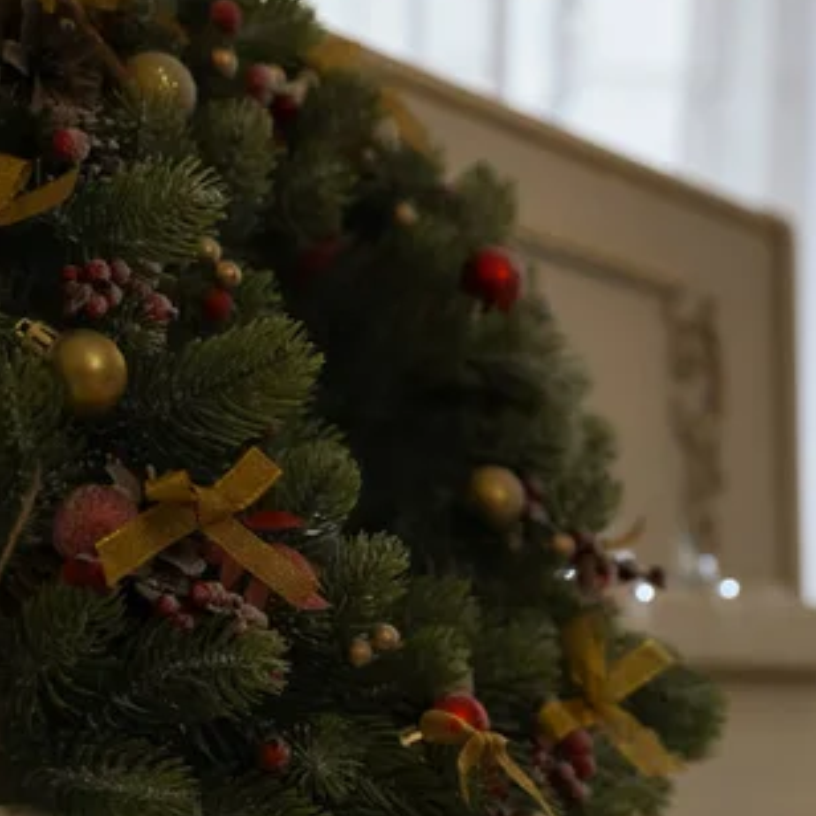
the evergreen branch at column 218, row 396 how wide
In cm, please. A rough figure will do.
4 centimeters
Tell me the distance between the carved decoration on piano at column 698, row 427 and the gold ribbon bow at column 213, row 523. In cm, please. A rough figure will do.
83 centimeters
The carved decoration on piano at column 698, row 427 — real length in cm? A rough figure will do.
17 centimeters
